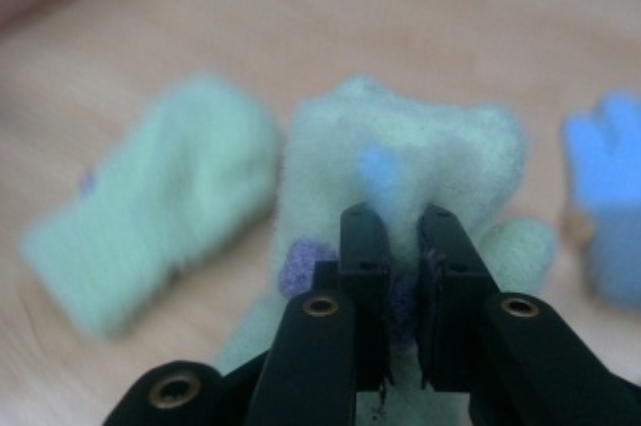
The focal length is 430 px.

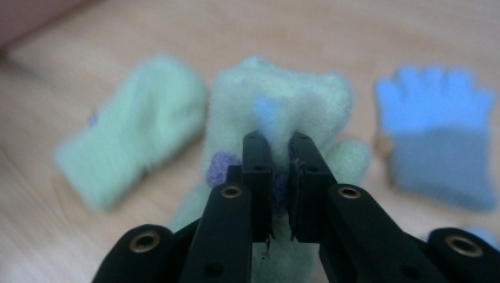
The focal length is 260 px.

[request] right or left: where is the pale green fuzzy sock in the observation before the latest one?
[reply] Left.
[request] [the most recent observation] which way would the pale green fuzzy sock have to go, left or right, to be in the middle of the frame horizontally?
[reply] Right.
